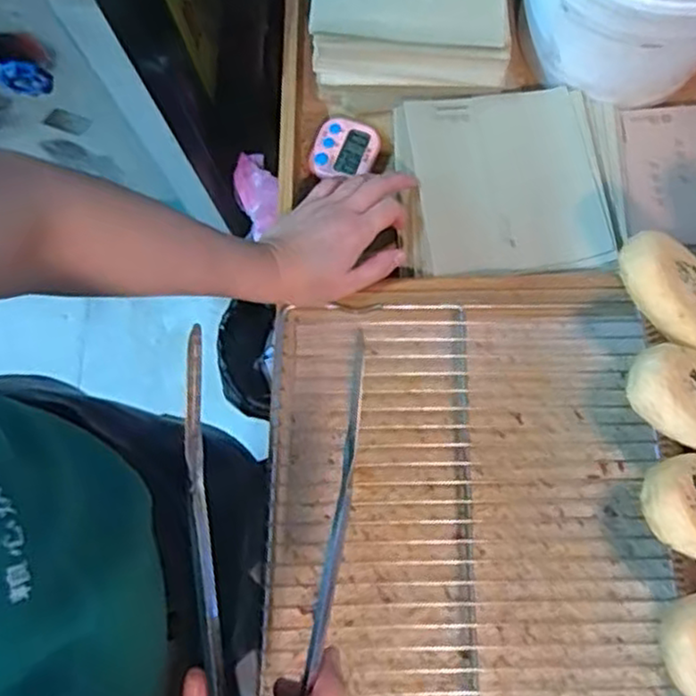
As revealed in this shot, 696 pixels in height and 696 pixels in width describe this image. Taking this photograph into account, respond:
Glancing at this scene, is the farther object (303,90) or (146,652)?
(303,90)

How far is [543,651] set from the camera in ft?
1.81

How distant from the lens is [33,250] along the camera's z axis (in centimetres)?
36.9

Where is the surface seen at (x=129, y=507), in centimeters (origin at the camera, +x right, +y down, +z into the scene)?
(-10.8, 7.8, 37.5)

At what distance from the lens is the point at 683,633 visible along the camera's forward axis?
0.43m

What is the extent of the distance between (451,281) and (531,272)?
7.3 cm

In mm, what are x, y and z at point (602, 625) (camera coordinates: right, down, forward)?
(196, 211, 548)

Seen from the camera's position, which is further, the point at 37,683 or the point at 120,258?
the point at 120,258

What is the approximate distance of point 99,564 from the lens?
307 mm

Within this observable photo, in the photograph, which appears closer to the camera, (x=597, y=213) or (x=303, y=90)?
(x=597, y=213)

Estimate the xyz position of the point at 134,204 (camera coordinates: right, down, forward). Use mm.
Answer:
(-129, -88, 438)

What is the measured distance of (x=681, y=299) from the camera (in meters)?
0.47

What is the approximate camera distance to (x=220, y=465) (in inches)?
41.28

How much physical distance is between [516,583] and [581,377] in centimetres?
17.6

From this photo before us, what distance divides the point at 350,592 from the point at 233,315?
76.9 cm

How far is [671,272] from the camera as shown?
471mm

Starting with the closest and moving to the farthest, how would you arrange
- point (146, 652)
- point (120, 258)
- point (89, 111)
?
point (146, 652) → point (120, 258) → point (89, 111)

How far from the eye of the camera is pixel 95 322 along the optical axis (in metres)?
1.58

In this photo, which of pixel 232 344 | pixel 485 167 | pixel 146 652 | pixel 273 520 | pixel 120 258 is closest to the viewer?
pixel 146 652

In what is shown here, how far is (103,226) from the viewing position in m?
0.41

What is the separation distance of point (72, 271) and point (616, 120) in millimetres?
509

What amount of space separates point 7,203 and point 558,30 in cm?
47.5

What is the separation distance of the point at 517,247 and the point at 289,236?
20.0cm
